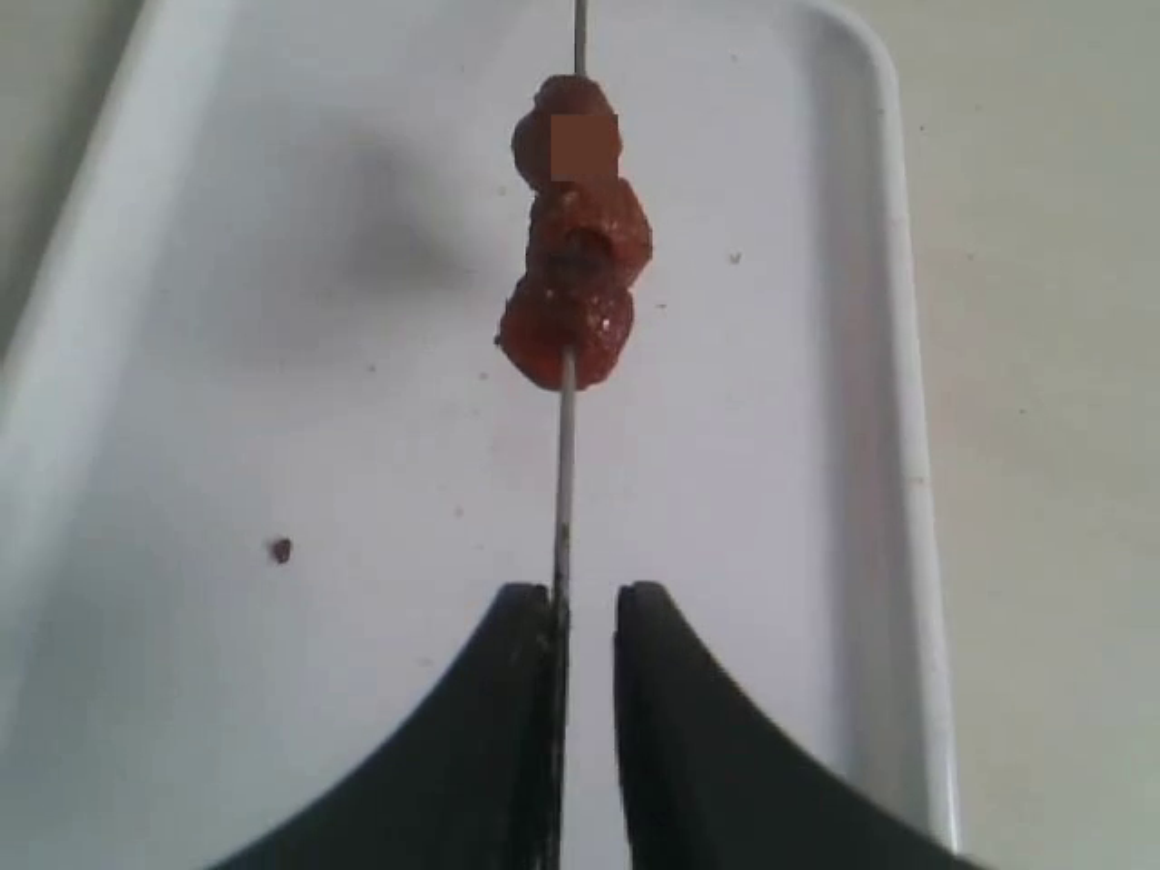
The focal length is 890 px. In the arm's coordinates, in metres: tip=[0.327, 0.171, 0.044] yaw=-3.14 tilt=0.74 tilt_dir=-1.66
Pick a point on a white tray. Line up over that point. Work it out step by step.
White tray: pixel (274, 363)
Spot straight below the gripper: (551, 688)
Gap right in the image: about -0.063 m
Gap up in the image: about 0.067 m
Image right, in the arm's axes = (cos(yaw), sin(yaw)) = (cos(-3.14), sin(-3.14)) = (-1.000, -0.002)
Image up, in the arm's axes = (-sin(yaw), cos(yaw)) = (0.002, -1.000)
Move = gap right * image right + gap up * image up = -0.063 * (-1.000, -0.002) + 0.067 * (0.002, -1.000) = (0.063, -0.067) m
Goal = tip + move = (0.327, 0.171) + (0.063, -0.067) = (0.390, 0.104) m
Distance to move = sqrt(0.063^2 + (-0.067)^2) = 0.092 m
Already lined up (within 0.02 m)? 0.092 >= 0.02, so no
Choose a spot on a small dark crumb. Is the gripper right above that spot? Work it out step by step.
Small dark crumb: pixel (281, 550)
Spot straight below the gripper: (551, 688)
Gap right in the image: about -0.055 m
Gap up in the image: about 0.026 m
Image right, in the arm's axes = (cos(yaw), sin(yaw)) = (cos(-3.14), sin(-3.14)) = (-1.000, -0.002)
Image up, in the arm's axes = (-sin(yaw), cos(yaw)) = (0.002, -1.000)
Move = gap right * image right + gap up * image up = -0.055 * (-1.000, -0.002) + 0.026 * (0.002, -1.000) = (0.055, -0.026) m
Goal = tip + move = (0.327, 0.171) + (0.055, -0.026) = (0.382, 0.145) m
Distance to move = sqrt(0.055^2 + (-0.026)^2) = 0.061 m
Lined up (within 0.02 m)? 0.061 >= 0.02, so no
